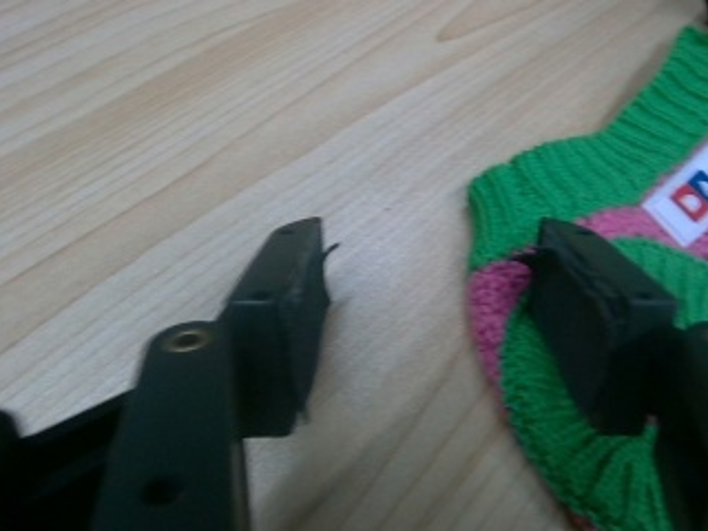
dist the point at x=160, y=129 to the point at x=700, y=509?
Options: 413 mm | 138 mm | 239 mm
138 mm

Is the camera more than 240 mm away from the point at x=357, y=140?
Options: No | Yes
No

Could you estimate how far the point at x=671, y=193 is from the camera?
Options: 29 mm | 55 mm | 103 mm
103 mm

I'd like to know which is nearer the camera: the point at x=700, y=509 or the point at x=341, y=273.
Options: the point at x=341, y=273 | the point at x=700, y=509
the point at x=700, y=509

Distance from the point at x=341, y=273 to the point at x=671, y=193?
Options: 78 mm | 38 mm
78 mm

Find the distance between the point at x=164, y=127 and the camera.
Options: 91 mm | 132 mm | 192 mm
132 mm

How far into the scene is the point at x=401, y=200, counting from the camera?
Options: 86 mm | 61 mm | 122 mm | 172 mm
122 mm

I need the actual distance from the point at x=401, y=200 to the point at x=357, y=140, not the on-screen one.
Options: 7 mm | 12 mm | 22 mm | 4 mm
22 mm

